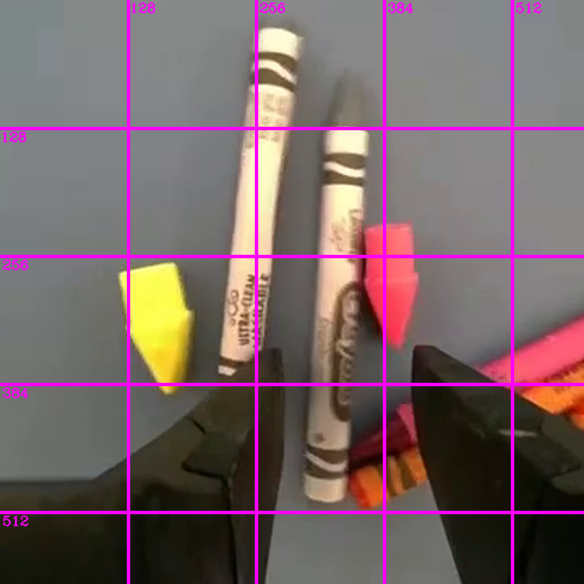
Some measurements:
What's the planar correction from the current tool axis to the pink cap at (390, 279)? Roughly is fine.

0.01 metres right and 0.02 metres up, then it's aligned.

